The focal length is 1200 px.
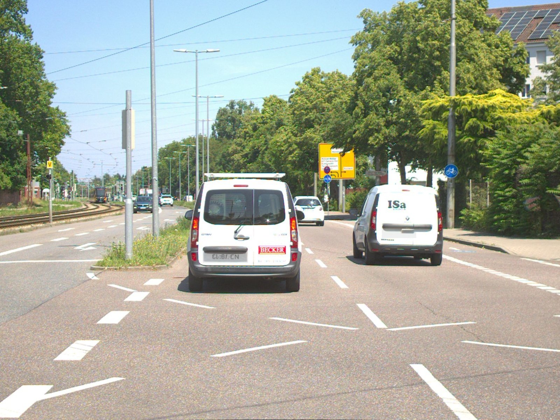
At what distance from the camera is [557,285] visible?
68.4ft

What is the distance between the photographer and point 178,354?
11.5m

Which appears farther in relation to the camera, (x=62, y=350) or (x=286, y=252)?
(x=286, y=252)

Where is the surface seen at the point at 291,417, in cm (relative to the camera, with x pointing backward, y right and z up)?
(-818, 8, -140)

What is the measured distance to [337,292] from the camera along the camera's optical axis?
61.1 ft

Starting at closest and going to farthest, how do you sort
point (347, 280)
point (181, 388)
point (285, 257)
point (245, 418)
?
point (245, 418)
point (181, 388)
point (285, 257)
point (347, 280)

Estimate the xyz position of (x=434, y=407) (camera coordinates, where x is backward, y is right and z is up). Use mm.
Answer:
(-8554, 1100, -1397)

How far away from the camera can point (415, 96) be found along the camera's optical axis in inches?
3071

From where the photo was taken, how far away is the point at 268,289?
19.2 metres

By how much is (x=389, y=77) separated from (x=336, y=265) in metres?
54.2

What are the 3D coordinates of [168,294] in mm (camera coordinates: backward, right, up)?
(-18131, -1692, -1264)

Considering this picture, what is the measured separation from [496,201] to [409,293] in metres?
31.8

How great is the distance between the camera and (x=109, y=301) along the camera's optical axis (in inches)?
658

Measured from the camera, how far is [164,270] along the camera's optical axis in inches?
928

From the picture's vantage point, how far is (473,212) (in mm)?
50025

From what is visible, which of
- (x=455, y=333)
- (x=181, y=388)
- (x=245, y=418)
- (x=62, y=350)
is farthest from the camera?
(x=455, y=333)

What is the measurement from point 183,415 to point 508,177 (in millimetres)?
36851

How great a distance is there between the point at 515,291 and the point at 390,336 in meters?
7.07

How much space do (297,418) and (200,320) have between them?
252 inches

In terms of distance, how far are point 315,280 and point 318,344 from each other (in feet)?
29.7

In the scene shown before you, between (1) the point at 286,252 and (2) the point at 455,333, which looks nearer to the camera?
(2) the point at 455,333

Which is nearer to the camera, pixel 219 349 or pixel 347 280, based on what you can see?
pixel 219 349

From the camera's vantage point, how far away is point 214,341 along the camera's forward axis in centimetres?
1243
